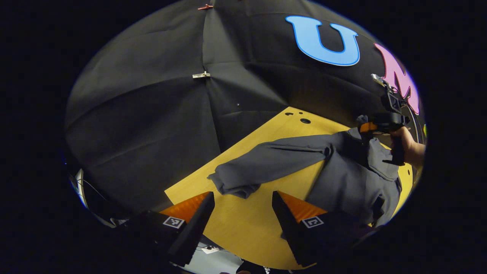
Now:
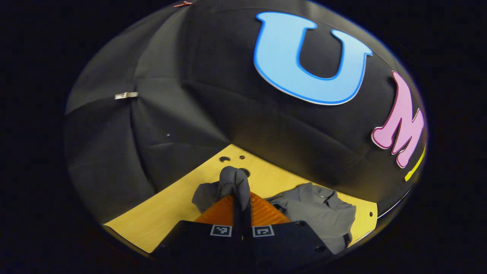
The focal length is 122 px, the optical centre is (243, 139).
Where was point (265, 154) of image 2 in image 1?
[317, 109]
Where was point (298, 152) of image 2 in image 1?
[339, 102]
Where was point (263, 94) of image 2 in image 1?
[308, 65]
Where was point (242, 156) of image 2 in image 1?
[300, 112]
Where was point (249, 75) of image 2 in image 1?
[296, 54]
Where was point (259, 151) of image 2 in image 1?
[312, 107]
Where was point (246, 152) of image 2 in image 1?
[302, 110]
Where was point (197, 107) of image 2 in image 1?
[260, 80]
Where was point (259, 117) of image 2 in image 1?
[309, 80]
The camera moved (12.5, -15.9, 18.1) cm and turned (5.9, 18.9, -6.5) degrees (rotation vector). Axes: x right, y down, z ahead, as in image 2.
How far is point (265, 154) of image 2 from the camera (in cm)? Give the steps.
Same point in image 1: (317, 109)
Lens distortion: too large to triangulate
Estimated depth ≈ 50.7 cm
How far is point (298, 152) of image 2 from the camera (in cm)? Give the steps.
Same point in image 1: (339, 102)
Lens distortion: too large to triangulate
Estimated depth ≈ 39.2 cm
